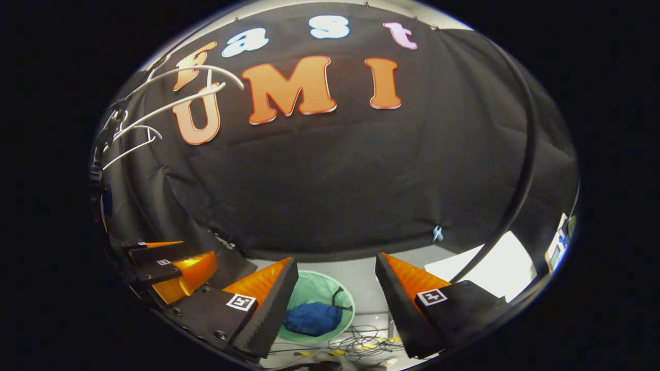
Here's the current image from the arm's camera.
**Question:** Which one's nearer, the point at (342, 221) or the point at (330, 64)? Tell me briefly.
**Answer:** The point at (330, 64), by the look of it.

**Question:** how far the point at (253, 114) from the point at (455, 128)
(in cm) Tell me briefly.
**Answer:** ~99.1 cm

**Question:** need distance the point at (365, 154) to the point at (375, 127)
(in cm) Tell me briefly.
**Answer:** Around 14.9 cm, point to point.

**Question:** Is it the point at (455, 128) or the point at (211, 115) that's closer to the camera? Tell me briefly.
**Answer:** The point at (211, 115), I think.

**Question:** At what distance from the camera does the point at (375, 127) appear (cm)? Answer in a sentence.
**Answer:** That's 67.1 cm.

